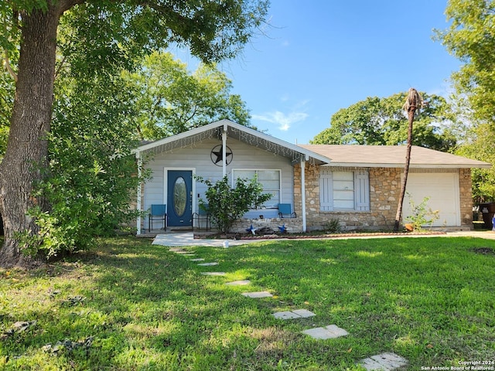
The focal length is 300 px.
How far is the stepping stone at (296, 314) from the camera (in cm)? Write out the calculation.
Opposite edges: (273, 316), (313, 312)
Actual size ≈ 35.7 cm
Apparent size = √((313 - 273)² + (316 - 312)²) = 40 px
Depth = focal length × actual size / apparent size = 300 × 35.7 / 40 = 267.8 cm
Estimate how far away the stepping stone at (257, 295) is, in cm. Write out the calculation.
Opposite edges: (243, 295), (272, 294)
Actual size ≈ 32.0 cm
Apparent size = √((272 - 243)² + (295 - 294)²) = 29 px
Depth = focal length × actual size / apparent size = 300 × 32.0 / 29 = 331.0 cm
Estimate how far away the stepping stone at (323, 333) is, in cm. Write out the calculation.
Opposite edges: (303, 331), (348, 333)
Actual size ≈ 35.2 cm
Apparent size = √((348 - 303)² + (333 - 331)²) = 45 px
Depth = focal length × actual size / apparent size = 300 × 35.2 / 45 = 234.7 cm
